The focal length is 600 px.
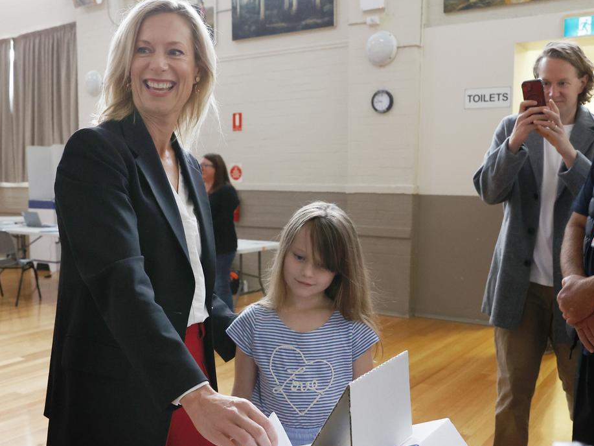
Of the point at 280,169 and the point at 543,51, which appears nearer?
the point at 543,51

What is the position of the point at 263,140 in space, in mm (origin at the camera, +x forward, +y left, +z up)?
(7075, 390, 967)

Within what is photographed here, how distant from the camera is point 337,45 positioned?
21.1 feet

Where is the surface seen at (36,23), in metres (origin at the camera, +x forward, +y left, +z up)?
(9.23, 4.00, 3.07)

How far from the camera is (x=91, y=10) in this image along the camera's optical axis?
26.8 feet

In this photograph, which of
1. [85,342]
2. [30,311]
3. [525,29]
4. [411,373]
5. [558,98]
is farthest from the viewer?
[30,311]

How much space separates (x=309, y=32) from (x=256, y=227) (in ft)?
7.64

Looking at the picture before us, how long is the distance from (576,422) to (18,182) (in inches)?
376

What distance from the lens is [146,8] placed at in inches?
49.9

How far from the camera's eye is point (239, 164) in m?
7.29

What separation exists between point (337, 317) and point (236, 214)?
5.61 metres

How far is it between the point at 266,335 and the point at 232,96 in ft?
19.3

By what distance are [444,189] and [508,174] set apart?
141 inches

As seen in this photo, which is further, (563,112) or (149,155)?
(563,112)

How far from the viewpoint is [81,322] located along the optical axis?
115cm

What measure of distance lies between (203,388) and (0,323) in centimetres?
555

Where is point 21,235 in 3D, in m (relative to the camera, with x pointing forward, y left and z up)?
(9.00, 4.12, -0.19)

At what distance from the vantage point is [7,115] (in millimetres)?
9751

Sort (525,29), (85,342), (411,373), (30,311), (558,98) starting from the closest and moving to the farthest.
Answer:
(85,342), (558,98), (411,373), (525,29), (30,311)

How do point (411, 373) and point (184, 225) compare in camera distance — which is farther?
point (411, 373)

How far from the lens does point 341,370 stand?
5.52 feet

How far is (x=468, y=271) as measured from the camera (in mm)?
5745

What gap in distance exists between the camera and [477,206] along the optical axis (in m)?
5.66
